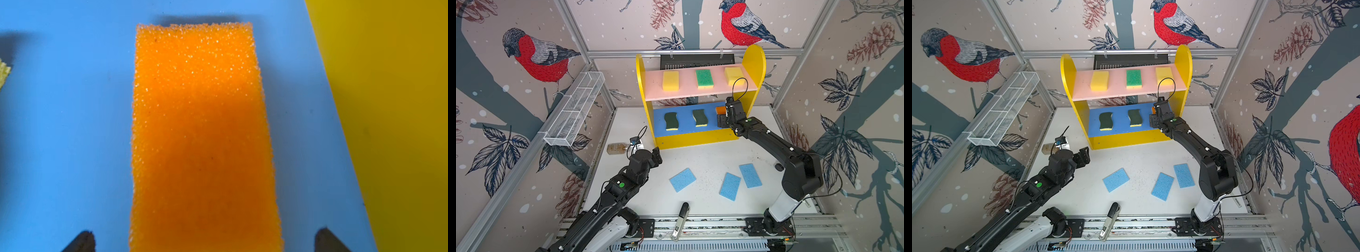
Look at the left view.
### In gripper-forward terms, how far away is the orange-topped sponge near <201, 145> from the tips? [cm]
That'd be 4.2 cm.

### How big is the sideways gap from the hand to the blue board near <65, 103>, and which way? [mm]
For the blue board near <65, 103>: 78 mm to the left.

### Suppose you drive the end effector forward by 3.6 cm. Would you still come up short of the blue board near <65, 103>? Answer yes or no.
yes

